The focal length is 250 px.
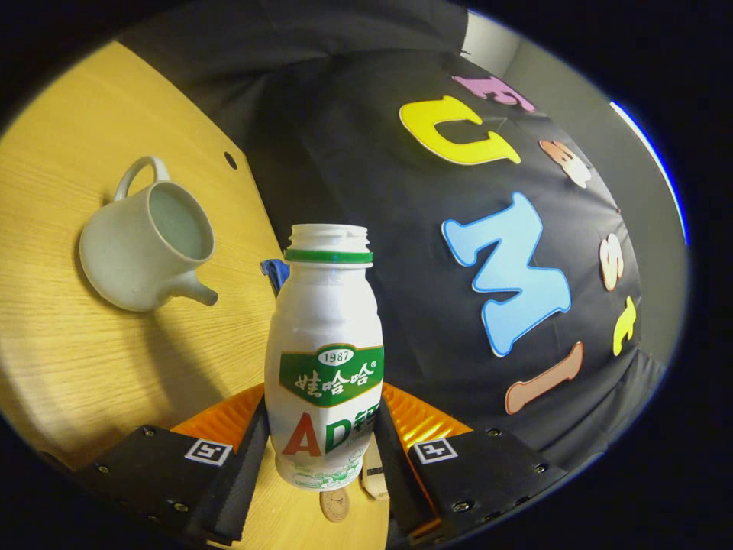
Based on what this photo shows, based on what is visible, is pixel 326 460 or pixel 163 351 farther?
pixel 163 351

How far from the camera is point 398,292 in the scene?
18.96 inches

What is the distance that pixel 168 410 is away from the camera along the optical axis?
0.318 feet

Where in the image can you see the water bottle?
(324, 359)

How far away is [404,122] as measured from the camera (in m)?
0.491

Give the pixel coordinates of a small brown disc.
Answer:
(334, 505)

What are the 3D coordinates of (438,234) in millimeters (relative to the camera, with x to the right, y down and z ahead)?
(149, -91, 478)

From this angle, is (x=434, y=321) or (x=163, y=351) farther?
(x=434, y=321)

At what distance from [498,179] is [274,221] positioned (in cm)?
54.6

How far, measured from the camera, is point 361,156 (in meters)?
0.495

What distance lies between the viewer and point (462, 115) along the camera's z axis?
494mm

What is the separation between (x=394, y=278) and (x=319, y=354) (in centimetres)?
40.5

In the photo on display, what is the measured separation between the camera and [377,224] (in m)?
0.488

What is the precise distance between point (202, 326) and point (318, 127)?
1.896ft

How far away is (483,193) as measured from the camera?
1.562 ft

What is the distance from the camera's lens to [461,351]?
1.547 ft

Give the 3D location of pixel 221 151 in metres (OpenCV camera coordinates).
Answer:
(-0.317, -0.334, 0.426)

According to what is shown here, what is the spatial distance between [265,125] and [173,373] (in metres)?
0.693

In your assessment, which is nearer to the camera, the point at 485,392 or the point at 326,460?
the point at 326,460

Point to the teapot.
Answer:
(146, 248)
